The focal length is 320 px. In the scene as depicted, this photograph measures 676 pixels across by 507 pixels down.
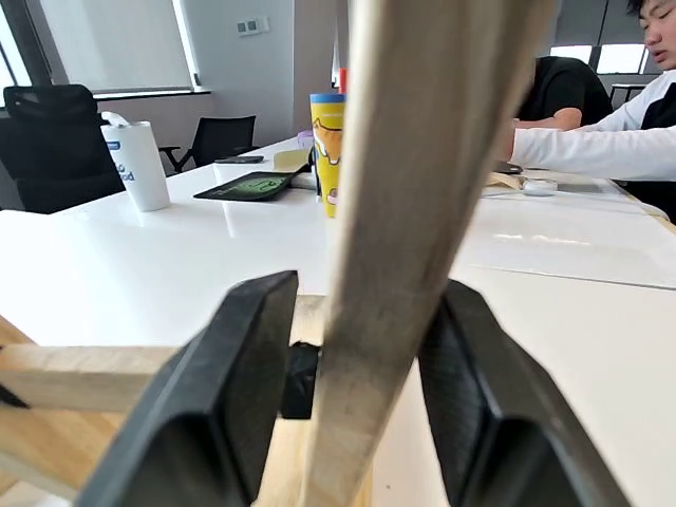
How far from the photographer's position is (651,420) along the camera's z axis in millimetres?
218

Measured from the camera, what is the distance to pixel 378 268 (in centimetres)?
6.4

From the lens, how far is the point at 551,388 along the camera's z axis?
0.06 meters

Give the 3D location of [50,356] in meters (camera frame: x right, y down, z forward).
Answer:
(-0.111, 0.033, 0.121)

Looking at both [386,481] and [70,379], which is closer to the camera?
[70,379]

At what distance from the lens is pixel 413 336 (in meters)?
0.07

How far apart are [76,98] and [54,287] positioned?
5.073ft

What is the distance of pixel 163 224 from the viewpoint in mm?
601

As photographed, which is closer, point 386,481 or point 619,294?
point 386,481

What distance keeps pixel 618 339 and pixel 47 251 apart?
75.6cm

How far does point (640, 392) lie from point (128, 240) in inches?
26.33

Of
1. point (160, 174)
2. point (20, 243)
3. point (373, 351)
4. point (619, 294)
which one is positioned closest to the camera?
point (373, 351)

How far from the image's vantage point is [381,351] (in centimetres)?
7.4

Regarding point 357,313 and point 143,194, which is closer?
point 357,313

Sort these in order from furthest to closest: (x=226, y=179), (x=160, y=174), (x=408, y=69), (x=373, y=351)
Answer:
(x=226, y=179) > (x=160, y=174) > (x=373, y=351) > (x=408, y=69)

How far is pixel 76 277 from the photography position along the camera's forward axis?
16.91 inches

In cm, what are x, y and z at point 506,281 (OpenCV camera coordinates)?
(19.3, 1.6, 38.3)

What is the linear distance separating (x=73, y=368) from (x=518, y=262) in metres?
0.45

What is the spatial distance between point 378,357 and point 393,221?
33mm

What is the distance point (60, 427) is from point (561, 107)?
4.950ft

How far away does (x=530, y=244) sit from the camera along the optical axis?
0.47m

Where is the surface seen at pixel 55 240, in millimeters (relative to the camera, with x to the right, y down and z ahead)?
(-493, -47, 548)

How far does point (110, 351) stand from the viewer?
0.12 meters
